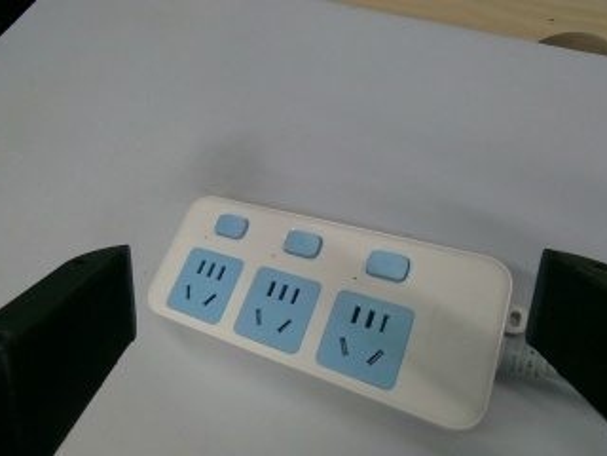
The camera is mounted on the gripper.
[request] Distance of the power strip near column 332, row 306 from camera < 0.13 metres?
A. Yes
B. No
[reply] B
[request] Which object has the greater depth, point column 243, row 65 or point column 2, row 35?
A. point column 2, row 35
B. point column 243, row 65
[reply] A
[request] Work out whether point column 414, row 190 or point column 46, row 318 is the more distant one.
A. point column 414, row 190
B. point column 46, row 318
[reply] A
